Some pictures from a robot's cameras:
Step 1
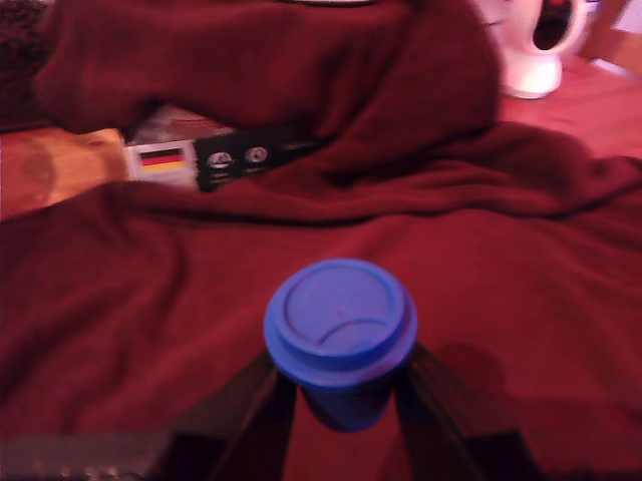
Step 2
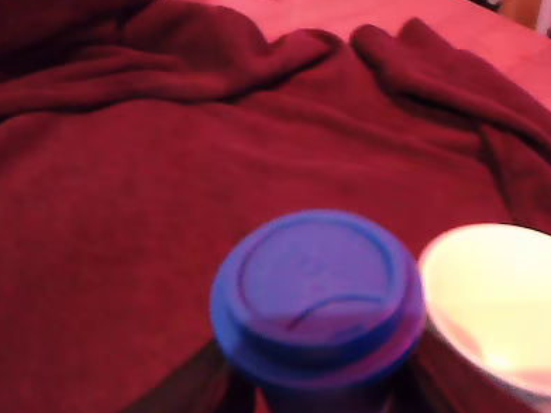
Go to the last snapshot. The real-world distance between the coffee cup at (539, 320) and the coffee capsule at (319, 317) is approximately nine inches.
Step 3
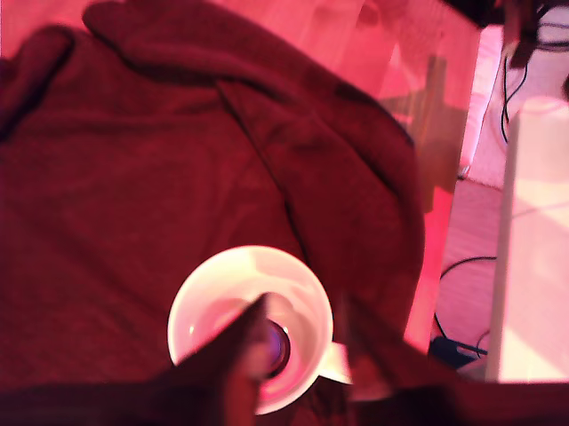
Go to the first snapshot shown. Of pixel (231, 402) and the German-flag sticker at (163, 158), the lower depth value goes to pixel (231, 402).
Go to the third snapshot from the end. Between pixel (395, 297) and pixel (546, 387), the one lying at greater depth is pixel (546, 387).
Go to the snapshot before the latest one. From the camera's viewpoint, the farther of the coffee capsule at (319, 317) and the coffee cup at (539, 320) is the coffee cup.
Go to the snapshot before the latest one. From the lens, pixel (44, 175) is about fourteen inches away.
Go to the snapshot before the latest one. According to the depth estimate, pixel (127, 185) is fourteen inches from the camera.
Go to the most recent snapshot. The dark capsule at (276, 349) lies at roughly ten inches from the camera.
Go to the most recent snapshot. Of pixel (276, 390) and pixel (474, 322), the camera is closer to pixel (276, 390).
